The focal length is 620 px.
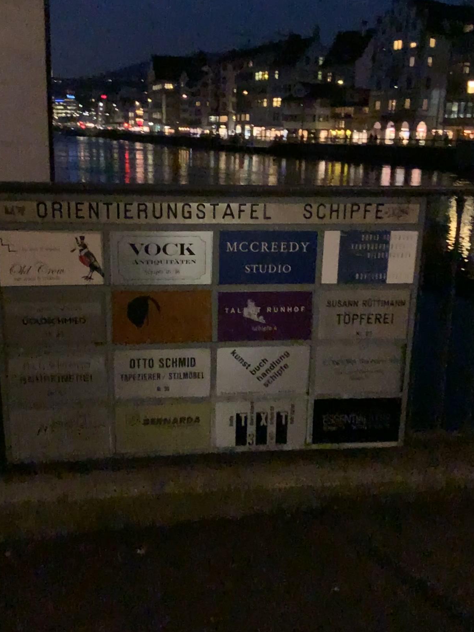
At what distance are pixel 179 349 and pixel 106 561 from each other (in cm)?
71

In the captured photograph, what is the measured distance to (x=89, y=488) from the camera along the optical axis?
84.0 inches

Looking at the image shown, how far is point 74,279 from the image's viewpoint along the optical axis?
1986 mm

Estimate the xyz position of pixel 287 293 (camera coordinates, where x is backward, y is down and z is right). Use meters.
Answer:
(-2.10, -0.08, 0.17)

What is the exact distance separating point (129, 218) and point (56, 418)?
73 centimetres

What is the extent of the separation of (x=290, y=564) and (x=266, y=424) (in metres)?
0.48

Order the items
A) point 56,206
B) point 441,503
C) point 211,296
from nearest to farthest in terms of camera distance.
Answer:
point 56,206
point 211,296
point 441,503

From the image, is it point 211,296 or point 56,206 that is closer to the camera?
point 56,206

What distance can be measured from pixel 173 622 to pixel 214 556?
29 centimetres

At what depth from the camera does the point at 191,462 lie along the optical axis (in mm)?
2209

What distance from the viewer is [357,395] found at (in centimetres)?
225

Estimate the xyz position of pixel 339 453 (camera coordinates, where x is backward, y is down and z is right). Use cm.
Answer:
(-230, 51, 38)

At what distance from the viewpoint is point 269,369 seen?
2.17m

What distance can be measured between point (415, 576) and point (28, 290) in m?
1.49

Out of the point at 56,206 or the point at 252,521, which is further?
the point at 252,521

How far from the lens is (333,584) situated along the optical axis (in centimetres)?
188

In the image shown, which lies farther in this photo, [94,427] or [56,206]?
[94,427]

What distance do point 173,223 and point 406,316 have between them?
885 millimetres

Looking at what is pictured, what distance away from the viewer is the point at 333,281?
2.10 metres

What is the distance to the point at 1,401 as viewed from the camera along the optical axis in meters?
2.08

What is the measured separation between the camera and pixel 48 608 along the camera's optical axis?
5.93ft

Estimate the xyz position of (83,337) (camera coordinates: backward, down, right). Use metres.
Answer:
(-2.05, 0.07, -0.51)

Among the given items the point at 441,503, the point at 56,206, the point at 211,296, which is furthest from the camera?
the point at 441,503
